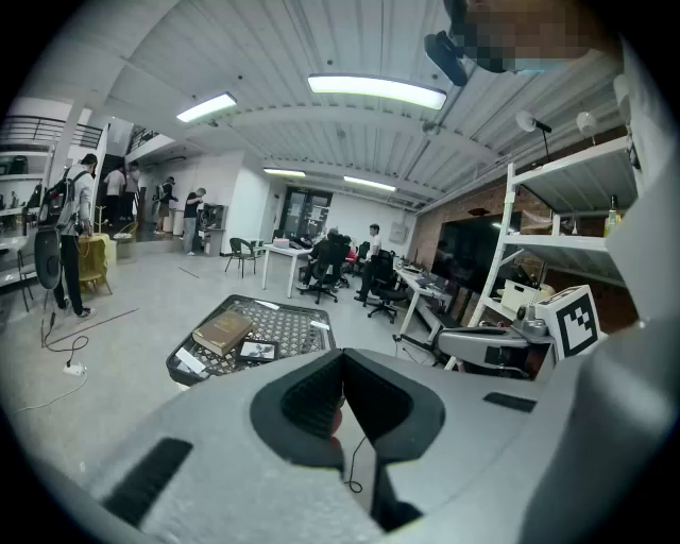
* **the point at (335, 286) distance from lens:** 12 feet
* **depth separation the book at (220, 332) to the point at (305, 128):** 6 feet
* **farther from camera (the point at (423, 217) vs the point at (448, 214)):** the point at (423, 217)
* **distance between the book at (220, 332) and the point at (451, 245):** 7 feet
